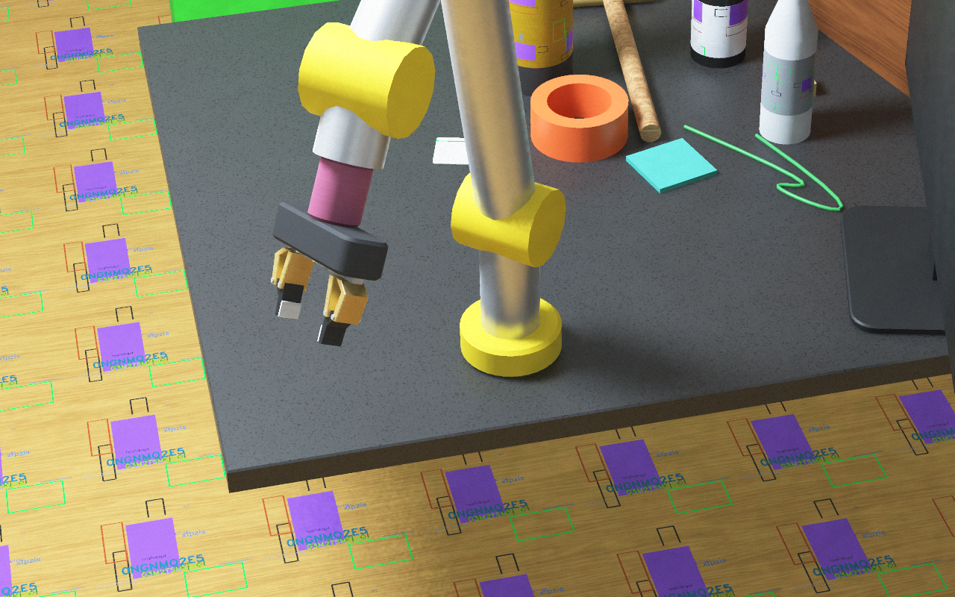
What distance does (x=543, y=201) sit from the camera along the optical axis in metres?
2.250

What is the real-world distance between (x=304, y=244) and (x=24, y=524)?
4.728ft

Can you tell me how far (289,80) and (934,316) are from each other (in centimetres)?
87.1

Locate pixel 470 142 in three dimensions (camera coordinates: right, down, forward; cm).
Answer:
(-0.7, -14.8, 219.2)

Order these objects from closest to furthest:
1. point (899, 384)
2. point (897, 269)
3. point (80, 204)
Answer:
point (897, 269) < point (899, 384) < point (80, 204)

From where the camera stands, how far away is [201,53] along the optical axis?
287.5 centimetres

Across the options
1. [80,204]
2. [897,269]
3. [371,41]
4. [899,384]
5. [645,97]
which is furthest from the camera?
[80,204]

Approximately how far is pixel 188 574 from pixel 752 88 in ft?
3.436

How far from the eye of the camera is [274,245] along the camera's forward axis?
100.42 inches

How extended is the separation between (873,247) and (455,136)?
52.1 cm

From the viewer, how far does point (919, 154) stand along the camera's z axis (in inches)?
98.88

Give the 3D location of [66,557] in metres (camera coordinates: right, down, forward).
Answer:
(-0.574, 0.362, 3.207)

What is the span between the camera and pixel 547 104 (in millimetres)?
2676

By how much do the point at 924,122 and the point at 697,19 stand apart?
41.7 cm

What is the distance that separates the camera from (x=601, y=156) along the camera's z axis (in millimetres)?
2665

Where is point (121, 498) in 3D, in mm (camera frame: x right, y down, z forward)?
(-511, 288, 3301)

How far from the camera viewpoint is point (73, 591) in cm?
315.5

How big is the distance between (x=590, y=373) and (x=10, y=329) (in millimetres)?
1520

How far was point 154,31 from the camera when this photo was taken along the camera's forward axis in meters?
2.920

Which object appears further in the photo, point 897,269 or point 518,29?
point 518,29

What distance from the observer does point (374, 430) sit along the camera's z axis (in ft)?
7.539

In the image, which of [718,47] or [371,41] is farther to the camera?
[718,47]
